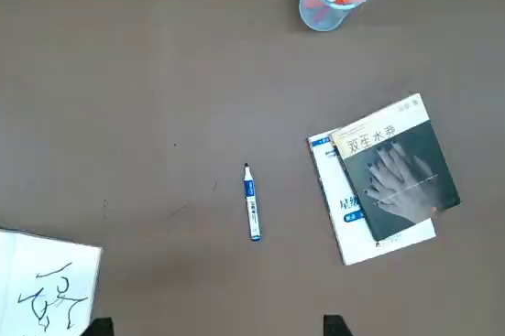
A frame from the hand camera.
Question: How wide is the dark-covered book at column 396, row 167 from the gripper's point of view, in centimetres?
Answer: About 16.7 cm.

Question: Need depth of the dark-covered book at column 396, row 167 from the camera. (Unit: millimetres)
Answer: 610 mm.

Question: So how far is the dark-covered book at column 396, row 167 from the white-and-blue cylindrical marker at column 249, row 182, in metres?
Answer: It's about 0.254 m.

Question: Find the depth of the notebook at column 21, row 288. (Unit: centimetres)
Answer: Its depth is about 60.9 cm.

